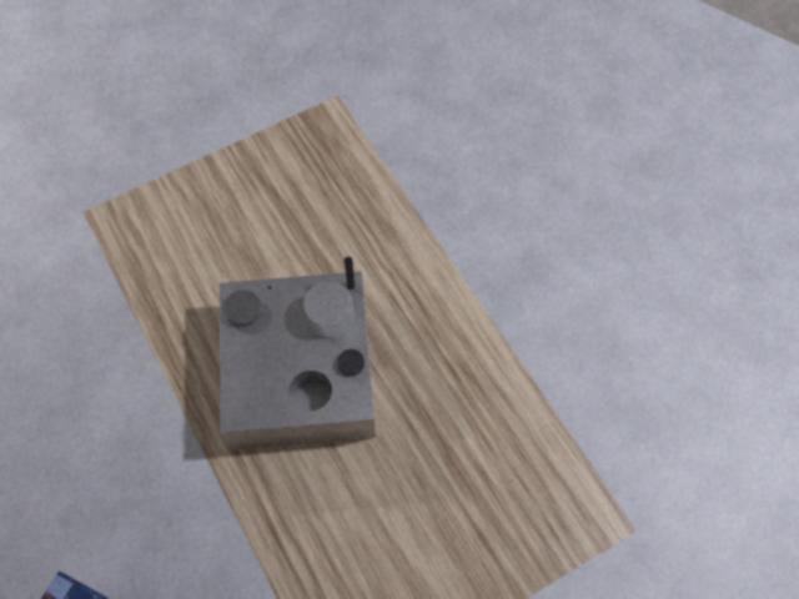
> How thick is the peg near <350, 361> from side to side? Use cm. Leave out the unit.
2.8
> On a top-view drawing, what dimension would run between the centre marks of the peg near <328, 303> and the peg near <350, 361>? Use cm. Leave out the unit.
6.0
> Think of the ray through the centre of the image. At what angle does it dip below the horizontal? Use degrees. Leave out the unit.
64
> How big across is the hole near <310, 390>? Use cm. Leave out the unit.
4.5
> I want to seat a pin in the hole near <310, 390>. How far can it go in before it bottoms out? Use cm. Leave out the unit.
3.4
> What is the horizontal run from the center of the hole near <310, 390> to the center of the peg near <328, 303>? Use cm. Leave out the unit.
8.7
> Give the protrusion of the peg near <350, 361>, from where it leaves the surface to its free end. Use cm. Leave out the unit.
0.7
